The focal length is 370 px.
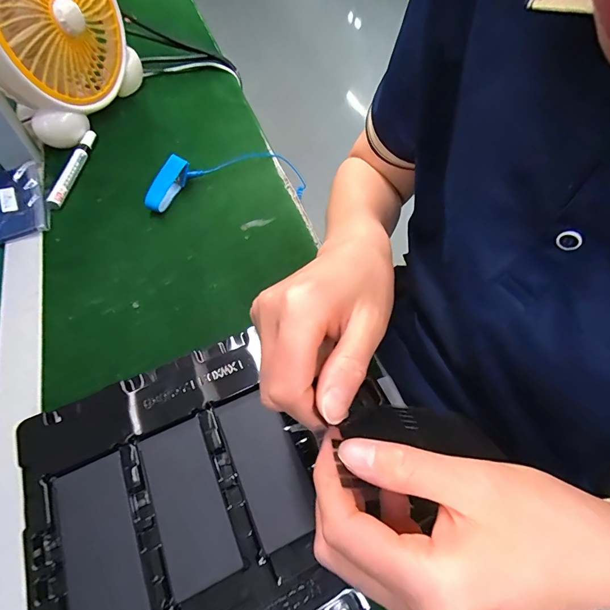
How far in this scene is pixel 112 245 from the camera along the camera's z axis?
424mm

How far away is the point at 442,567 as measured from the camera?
0.434 ft

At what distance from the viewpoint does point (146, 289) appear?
392 millimetres

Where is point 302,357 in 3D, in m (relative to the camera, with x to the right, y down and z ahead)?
(-0.001, 0.024, 0.170)

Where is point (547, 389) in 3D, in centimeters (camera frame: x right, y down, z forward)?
(16.7, 5.8, 25.4)

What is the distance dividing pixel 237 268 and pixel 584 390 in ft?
1.028

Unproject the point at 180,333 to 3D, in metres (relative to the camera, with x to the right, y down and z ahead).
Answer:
(-0.122, 0.028, 0.363)

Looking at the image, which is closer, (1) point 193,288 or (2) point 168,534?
(2) point 168,534

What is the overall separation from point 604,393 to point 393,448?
151 mm

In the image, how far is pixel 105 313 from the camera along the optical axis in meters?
0.374

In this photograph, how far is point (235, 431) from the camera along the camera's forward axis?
29.4 centimetres

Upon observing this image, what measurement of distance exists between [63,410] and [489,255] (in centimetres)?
34.9

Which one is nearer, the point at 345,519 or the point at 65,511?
the point at 345,519

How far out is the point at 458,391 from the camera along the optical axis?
336 mm

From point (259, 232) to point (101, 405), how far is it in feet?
0.793

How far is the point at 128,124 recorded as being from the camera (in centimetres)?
56.1

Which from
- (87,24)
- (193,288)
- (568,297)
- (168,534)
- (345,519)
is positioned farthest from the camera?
(87,24)

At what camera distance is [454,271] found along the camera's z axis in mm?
280

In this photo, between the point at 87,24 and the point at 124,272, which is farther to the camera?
the point at 87,24

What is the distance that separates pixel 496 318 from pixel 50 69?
590 millimetres

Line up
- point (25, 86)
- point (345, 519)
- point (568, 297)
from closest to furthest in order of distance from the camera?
point (345, 519)
point (568, 297)
point (25, 86)

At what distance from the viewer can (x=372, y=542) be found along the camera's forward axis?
0.144m

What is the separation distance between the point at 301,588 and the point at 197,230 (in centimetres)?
35.5
